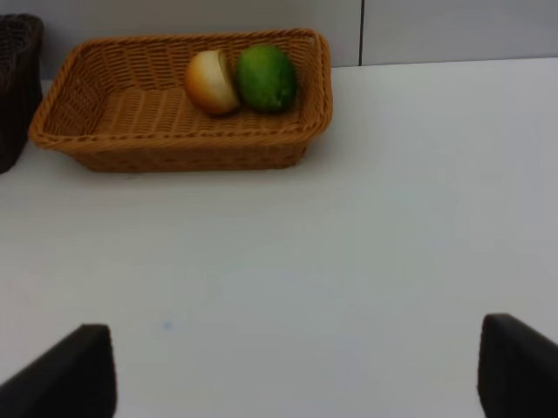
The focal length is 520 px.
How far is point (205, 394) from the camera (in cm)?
36.1
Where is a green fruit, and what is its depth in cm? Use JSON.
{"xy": [266, 77], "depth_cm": 52.2}
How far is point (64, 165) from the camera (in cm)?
54.2
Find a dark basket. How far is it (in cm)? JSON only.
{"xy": [13, 88], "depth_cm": 50.4}
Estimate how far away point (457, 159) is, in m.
0.503
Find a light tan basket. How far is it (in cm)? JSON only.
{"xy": [132, 122], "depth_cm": 56.9}
